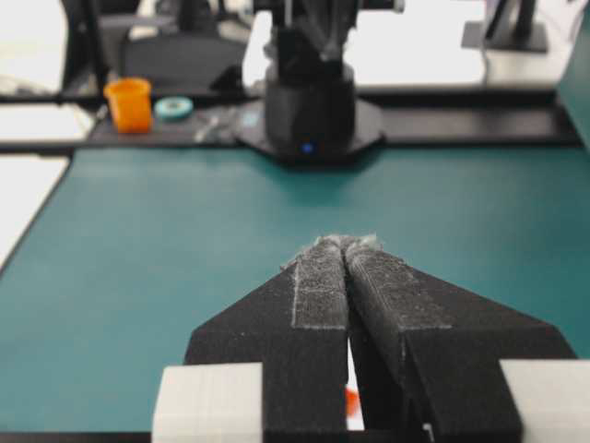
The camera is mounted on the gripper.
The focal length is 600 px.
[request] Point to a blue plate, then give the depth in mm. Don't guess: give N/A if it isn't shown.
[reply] N/A
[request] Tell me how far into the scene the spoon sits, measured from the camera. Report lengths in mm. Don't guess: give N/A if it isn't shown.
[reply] N/A
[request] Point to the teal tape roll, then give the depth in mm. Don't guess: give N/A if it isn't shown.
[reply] (173,108), 907mm
